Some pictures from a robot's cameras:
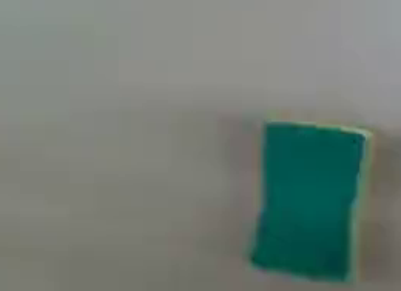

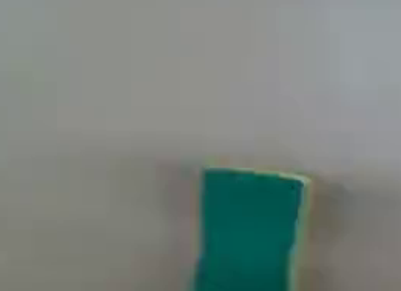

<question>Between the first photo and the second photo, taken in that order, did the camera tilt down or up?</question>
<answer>up</answer>
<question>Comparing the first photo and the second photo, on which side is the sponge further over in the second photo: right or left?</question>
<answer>left</answer>
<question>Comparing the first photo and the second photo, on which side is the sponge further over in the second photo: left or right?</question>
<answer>left</answer>
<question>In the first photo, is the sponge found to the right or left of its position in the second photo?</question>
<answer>right</answer>
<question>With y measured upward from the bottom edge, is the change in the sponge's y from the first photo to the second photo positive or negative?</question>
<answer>negative</answer>
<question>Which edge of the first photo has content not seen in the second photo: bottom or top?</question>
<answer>bottom</answer>
